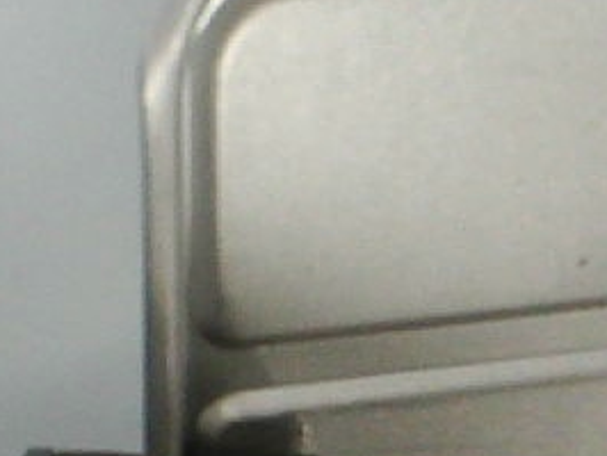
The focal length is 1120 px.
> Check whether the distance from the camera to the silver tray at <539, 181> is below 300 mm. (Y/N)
Y
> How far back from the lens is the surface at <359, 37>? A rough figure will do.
The depth is 128 mm.
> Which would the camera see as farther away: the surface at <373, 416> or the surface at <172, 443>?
The surface at <373, 416>, it's more distant.
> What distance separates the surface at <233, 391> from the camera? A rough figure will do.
The depth is 126 mm.
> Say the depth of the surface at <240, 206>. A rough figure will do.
About 129 mm.
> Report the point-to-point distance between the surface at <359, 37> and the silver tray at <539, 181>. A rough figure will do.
Close to 31 mm.
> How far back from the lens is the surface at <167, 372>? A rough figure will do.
It's 114 mm away.
